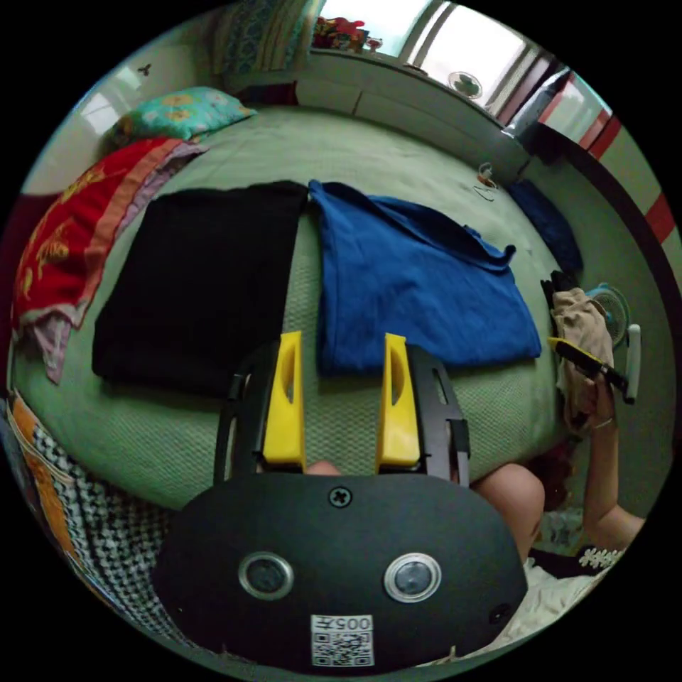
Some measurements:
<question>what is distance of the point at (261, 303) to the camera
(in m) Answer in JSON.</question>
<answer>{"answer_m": 0.252}</answer>
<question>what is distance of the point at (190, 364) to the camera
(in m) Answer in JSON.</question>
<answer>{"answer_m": 0.208}</answer>
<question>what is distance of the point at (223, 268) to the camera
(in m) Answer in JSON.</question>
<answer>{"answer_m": 0.244}</answer>
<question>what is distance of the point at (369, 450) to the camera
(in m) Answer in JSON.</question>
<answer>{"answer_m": 0.251}</answer>
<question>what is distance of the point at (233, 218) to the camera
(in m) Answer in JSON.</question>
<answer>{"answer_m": 0.269}</answer>
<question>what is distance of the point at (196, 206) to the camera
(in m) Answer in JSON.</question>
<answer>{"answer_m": 0.261}</answer>
